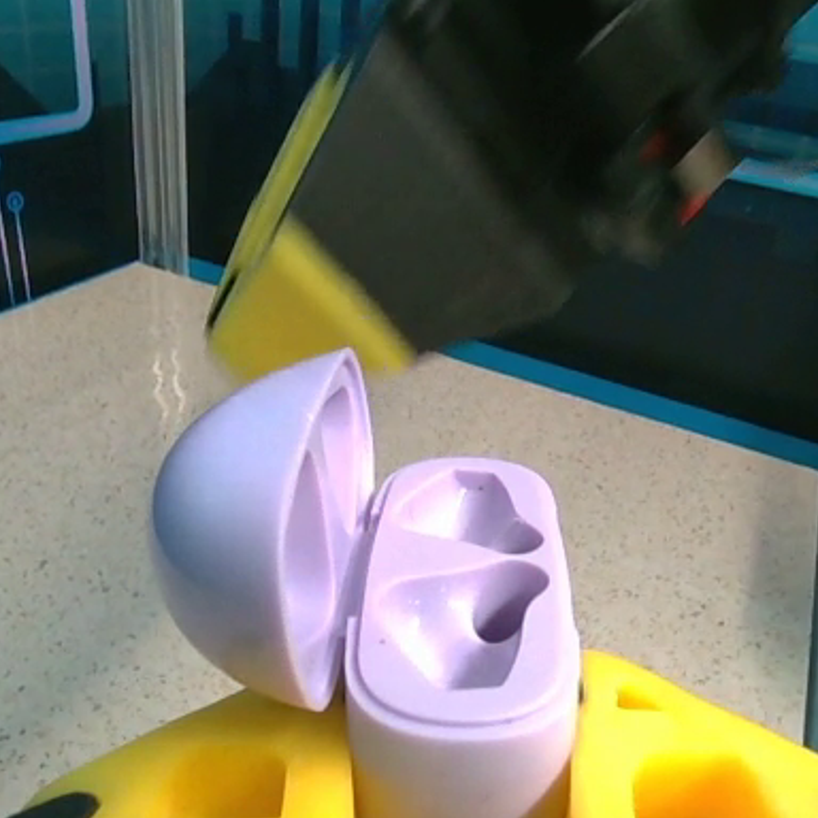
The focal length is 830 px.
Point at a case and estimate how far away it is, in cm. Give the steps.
Pixel: (463, 640)
Edges: (226, 401), (565, 786)
Size in pixels = √((565 − 226)² + (786 − 401)²) = 513 px
Actual size ≈ 4.3 cm
Distance = focal length × actual size / size in pixels = 830 × 4.3 / 513 = 7.0 cm
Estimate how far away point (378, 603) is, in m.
0.075
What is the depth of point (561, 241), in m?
0.159
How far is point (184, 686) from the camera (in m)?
0.411
